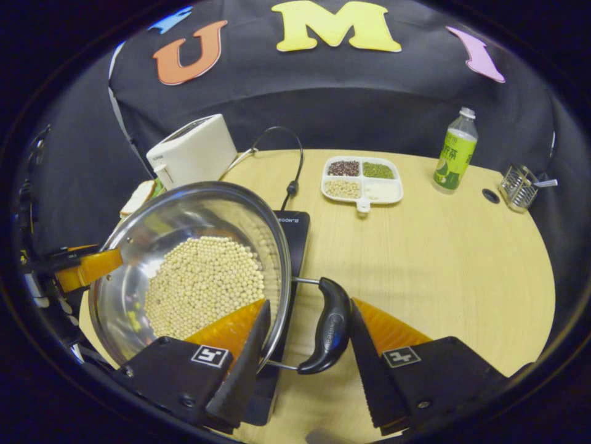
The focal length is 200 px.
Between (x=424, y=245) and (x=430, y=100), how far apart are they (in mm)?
508

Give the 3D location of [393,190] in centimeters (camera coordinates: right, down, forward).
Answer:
(18.8, -7.0, 34.4)

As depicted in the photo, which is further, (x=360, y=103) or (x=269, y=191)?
(x=360, y=103)

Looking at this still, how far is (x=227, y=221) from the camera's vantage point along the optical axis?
0.799ft

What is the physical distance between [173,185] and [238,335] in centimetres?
40.8

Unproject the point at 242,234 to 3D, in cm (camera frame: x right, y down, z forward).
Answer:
(-6.5, 1.7, 23.6)

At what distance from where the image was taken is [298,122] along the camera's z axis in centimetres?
54.4

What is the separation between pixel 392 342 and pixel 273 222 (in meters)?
0.136

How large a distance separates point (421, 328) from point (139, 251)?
0.413 meters

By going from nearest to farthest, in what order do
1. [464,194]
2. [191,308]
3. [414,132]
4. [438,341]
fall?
1. [438,341]
2. [191,308]
3. [464,194]
4. [414,132]

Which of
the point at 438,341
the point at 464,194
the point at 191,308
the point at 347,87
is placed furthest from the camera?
the point at 347,87

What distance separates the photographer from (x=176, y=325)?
17.2 cm

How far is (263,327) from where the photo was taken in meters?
0.112

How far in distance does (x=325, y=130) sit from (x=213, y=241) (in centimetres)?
50.6

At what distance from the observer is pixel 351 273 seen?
0.261 metres

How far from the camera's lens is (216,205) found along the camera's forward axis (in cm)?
23.6

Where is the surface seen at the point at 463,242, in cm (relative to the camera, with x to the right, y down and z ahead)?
(29.4, 3.9, 25.0)

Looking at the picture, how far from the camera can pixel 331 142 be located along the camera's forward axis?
58.0 centimetres

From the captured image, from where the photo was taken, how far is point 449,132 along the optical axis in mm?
249

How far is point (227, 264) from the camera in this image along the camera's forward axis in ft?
0.743

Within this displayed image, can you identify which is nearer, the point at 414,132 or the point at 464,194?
the point at 464,194

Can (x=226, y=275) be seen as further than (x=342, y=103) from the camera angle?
No
